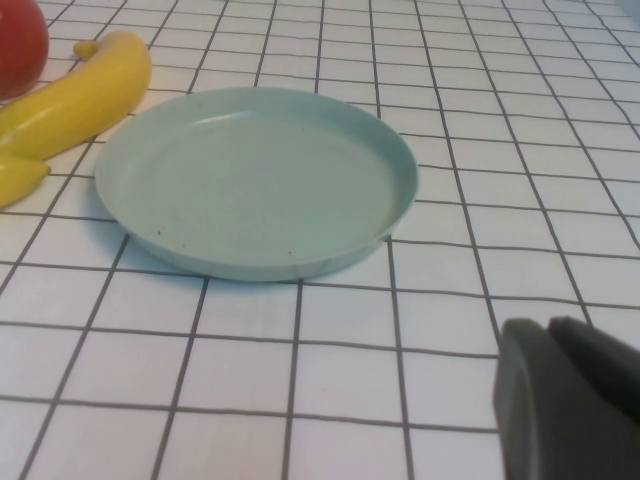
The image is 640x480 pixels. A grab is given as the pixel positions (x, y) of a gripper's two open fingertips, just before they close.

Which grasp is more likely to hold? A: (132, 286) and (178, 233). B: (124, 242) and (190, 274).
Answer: A

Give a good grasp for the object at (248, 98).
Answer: [[357, 204], [448, 228]]

